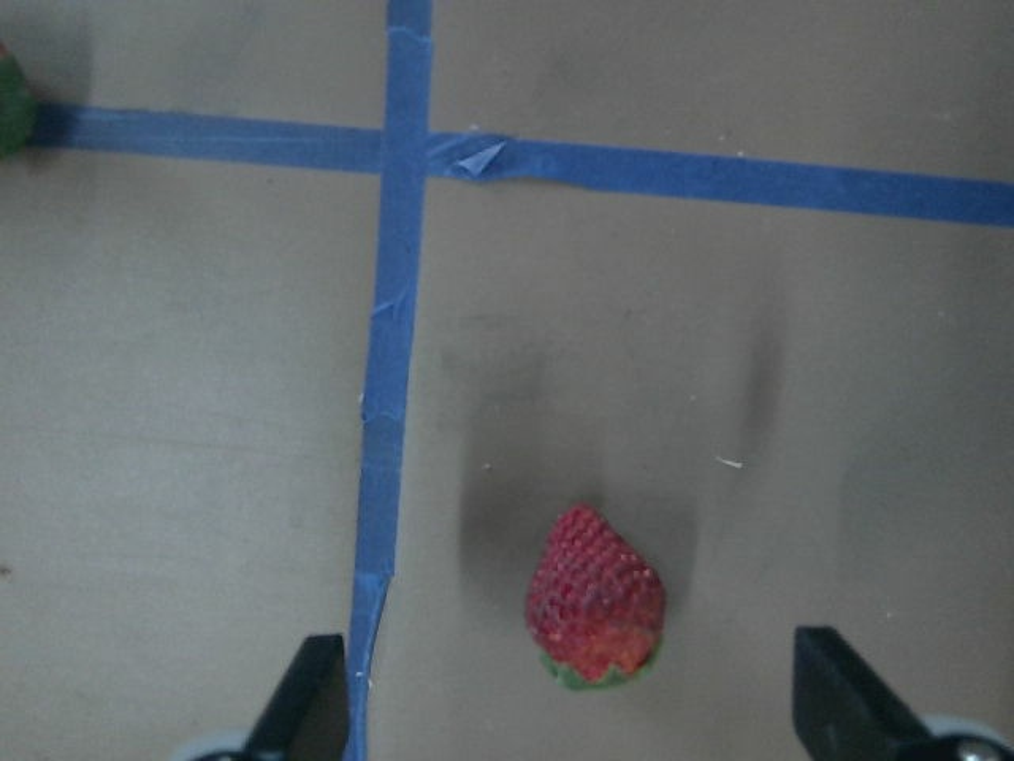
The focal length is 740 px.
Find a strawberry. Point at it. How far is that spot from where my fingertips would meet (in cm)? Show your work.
Where the fingertips would meet: at (565, 648), depth ≈ 16.0 cm
Strawberry: at (596, 598), depth ≈ 15.7 cm
Ahead = object depth - fingertip depth = 15.7 - 16.0 = -0.3 cm
Right of the fingertips ≈ 0.6 cm
Down from the fingertips ≈ -1.2 cm
Distance = sqrt(ahead^2 + right^2 + down^2) = sqrt((-0.3)^2 + 0.6^2 + (-1.2)^2) = 1.4 cm
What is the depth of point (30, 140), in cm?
16.8
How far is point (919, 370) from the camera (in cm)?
17.5
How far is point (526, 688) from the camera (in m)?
0.188
